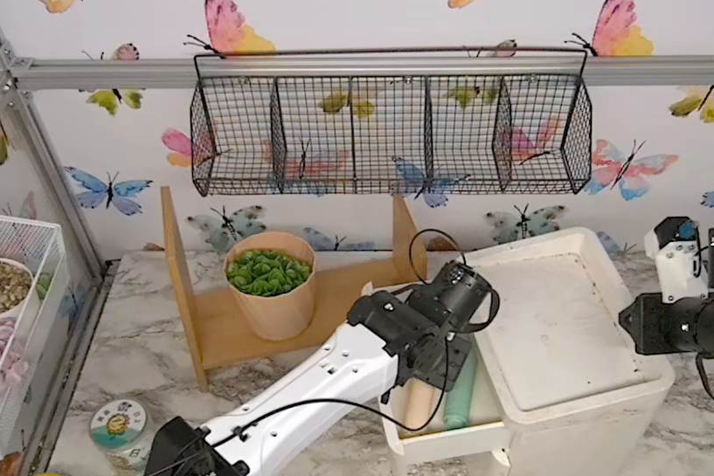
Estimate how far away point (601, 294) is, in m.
0.858
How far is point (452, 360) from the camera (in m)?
0.781
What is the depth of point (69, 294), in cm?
120.2
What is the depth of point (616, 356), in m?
0.795
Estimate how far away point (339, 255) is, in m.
1.262
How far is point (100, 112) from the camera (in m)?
1.024
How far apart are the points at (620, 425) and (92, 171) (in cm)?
92.2
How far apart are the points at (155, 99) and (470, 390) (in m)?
0.660
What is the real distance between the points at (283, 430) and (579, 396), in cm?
38.2
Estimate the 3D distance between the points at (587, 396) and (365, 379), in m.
0.302
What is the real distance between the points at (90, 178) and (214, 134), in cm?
26.9
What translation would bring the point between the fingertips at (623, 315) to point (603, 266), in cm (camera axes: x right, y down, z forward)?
-1.0, -6.4, 4.3
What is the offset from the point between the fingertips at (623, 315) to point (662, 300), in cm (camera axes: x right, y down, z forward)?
0.3, -1.4, -10.4
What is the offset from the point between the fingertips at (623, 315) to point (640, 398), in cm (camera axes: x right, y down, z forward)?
-0.9, 9.4, -7.5
